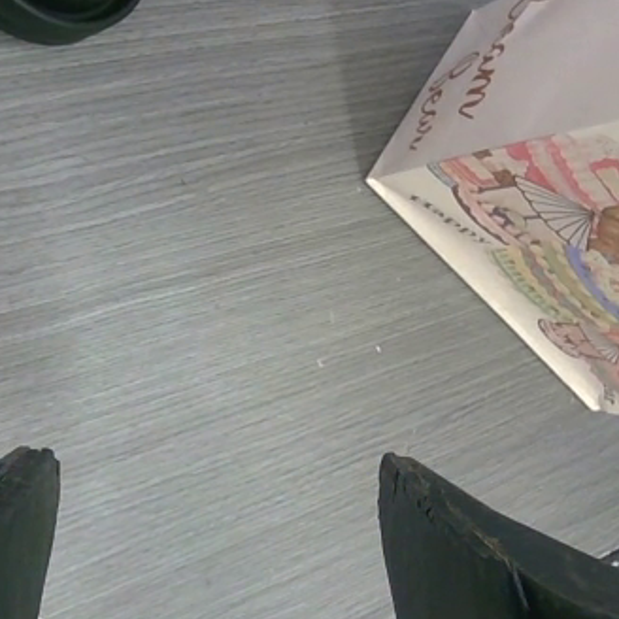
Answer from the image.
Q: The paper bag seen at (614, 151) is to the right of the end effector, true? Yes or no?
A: Yes.
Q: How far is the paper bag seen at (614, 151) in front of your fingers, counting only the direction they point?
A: 5.2 in along the approach axis.
